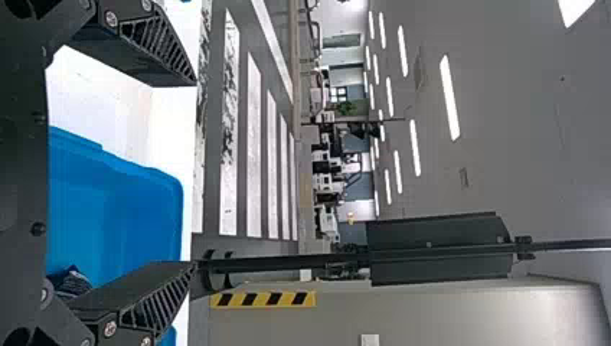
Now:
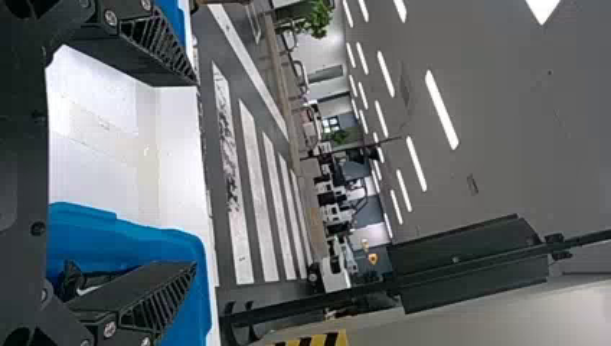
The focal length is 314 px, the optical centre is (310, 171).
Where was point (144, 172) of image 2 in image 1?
[136, 111]
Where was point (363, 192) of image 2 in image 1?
[358, 167]
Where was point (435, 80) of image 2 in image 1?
[450, 67]
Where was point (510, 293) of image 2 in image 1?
[474, 284]
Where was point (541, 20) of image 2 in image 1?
[567, 23]
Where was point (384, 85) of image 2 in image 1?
[398, 63]
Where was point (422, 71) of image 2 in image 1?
[439, 56]
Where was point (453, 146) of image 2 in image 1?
[453, 137]
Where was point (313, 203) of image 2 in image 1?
[307, 170]
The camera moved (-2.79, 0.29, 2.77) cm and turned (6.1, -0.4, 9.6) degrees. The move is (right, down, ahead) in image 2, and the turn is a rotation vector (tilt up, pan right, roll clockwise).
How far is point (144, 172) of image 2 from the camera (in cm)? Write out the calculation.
Match in image 1: (136, 111)
Lens distortion: small
With the camera's turn undone = (136, 111) rotated by (-6.1, 0.4, -9.6) degrees = (136, 174)
Disparity in x = 136 - 144 = -8 px, too small to triangulate
Depth by eye ≈ 46.7 cm
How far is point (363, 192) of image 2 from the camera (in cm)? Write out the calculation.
Match in image 1: (358, 167)
Lens distortion: small
With the camera's turn undone = (358, 167) rotated by (-6.1, 0.4, -9.6) degrees = (362, 192)
Disparity in x = 362 - 363 = -1 px, too small to triangulate
Depth by eye ≈ 892.2 cm
